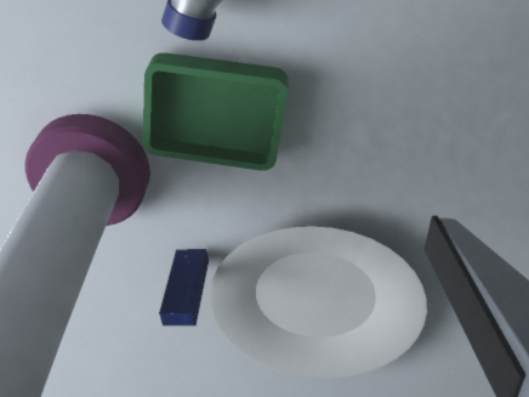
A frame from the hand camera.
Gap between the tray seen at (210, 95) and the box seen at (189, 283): 9 cm
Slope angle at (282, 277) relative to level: 0 degrees
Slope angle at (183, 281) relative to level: 90 degrees
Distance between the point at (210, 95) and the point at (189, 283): 15 cm
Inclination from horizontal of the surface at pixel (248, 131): 0 degrees
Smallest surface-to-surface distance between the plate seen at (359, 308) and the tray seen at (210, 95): 5 cm
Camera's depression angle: 52 degrees
